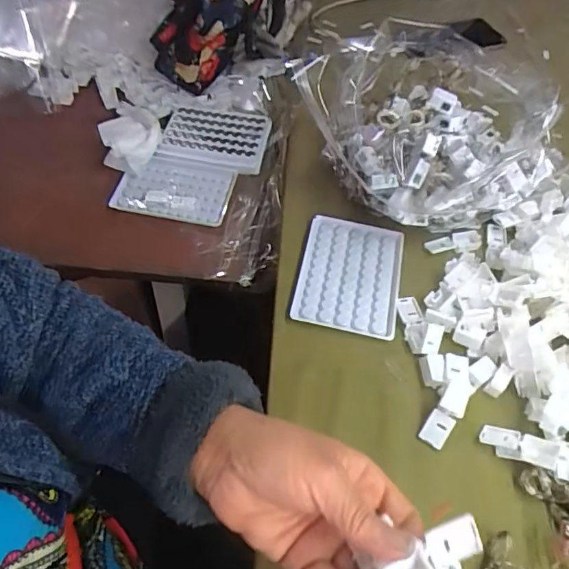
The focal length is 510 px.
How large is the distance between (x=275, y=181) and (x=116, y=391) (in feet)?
1.161

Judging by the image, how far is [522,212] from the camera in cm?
53.1

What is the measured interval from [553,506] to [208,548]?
0.398 metres

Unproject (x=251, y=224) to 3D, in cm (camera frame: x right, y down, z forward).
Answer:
(-3.7, -6.7, 57.6)

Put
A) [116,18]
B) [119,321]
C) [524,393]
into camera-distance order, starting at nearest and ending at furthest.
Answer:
[119,321], [524,393], [116,18]

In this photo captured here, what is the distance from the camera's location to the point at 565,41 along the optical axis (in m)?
0.770

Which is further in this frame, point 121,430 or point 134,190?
point 134,190

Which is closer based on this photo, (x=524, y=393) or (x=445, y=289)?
(x=524, y=393)

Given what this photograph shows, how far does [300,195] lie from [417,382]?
9.52 inches

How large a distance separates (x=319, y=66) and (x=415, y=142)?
0.365 feet

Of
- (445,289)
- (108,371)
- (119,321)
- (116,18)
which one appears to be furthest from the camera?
(116,18)

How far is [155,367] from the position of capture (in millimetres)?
329

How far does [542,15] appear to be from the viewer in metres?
0.779

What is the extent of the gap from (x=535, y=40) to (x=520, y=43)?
0.019 meters

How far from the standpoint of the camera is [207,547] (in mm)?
609

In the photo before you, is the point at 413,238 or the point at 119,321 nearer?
the point at 119,321

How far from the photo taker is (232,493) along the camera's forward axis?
0.930ft

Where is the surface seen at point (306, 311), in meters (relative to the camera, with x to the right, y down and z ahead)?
(0.019, 0.024, 0.462)

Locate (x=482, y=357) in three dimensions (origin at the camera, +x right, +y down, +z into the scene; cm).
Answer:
(17.0, 6.3, 44.0)

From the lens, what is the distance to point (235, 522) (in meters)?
0.287

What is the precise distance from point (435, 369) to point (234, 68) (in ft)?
1.641

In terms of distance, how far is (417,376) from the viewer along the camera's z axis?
436 millimetres

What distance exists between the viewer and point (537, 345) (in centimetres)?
40.7
